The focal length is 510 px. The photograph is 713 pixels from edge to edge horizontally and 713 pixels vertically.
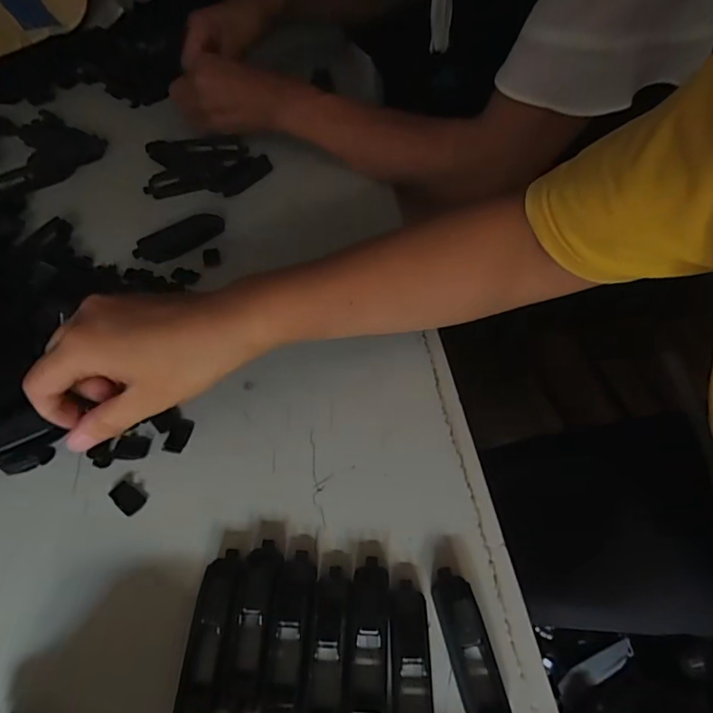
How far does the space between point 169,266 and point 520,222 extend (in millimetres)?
271

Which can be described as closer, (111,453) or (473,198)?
(111,453)

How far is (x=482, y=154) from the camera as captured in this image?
1.434 ft

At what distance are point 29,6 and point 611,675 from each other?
95.1 centimetres

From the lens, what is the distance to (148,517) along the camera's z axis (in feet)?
0.919

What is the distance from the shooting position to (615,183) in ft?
0.822

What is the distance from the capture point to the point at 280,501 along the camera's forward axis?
0.938ft

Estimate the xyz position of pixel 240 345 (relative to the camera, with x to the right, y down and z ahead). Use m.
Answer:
(-0.062, -0.006, 0.274)

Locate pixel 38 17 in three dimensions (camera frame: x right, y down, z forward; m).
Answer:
(-0.404, -0.431, 0.653)

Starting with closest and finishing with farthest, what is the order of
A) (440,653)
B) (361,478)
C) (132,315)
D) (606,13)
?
(440,653), (132,315), (361,478), (606,13)

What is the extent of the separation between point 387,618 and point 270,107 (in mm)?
448

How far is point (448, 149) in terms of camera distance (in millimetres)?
439

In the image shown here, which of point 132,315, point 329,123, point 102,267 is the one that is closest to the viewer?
point 132,315

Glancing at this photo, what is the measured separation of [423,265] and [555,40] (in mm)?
210

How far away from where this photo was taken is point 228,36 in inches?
22.17

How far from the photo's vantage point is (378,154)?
47.2 centimetres

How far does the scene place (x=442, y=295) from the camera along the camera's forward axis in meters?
0.297

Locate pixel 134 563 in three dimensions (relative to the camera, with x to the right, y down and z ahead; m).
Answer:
(-0.117, 0.109, 0.266)

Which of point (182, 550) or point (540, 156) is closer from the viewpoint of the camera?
point (182, 550)

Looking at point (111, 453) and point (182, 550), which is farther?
point (111, 453)

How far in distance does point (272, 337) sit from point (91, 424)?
10.9 cm

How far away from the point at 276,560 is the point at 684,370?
460mm

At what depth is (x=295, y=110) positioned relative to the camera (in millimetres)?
475
